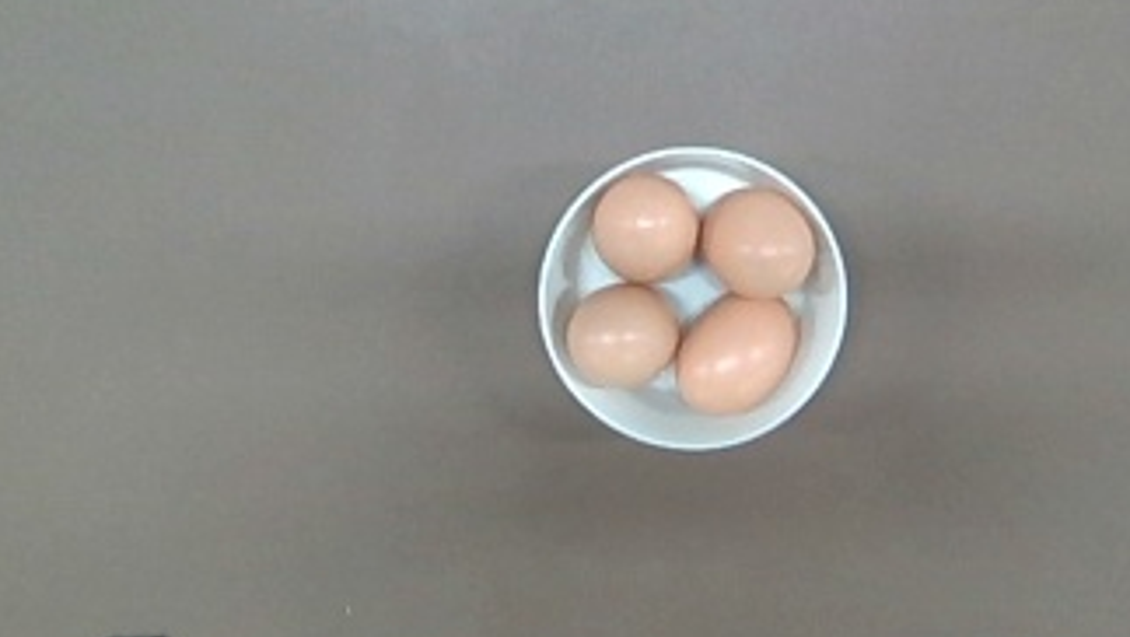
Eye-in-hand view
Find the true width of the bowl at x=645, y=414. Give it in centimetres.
approximately 12.2 centimetres
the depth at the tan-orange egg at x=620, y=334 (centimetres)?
approximately 52.3 centimetres
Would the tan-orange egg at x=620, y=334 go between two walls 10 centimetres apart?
yes
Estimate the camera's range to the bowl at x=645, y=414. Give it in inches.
approximately 21.3 inches
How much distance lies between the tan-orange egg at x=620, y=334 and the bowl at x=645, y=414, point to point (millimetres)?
approximately 39 millimetres
